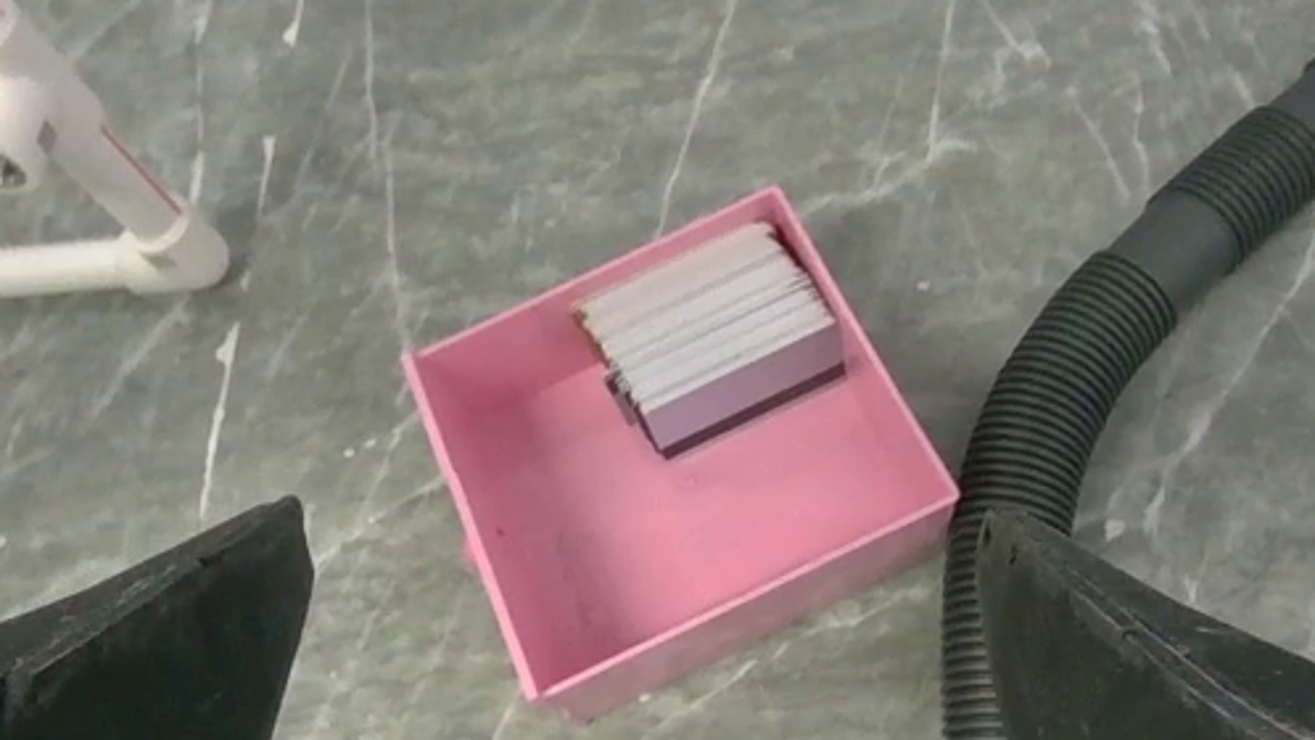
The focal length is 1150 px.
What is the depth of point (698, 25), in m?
0.60
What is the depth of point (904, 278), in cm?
52.2
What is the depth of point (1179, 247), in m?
0.46
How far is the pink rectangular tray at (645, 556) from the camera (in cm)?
46.2
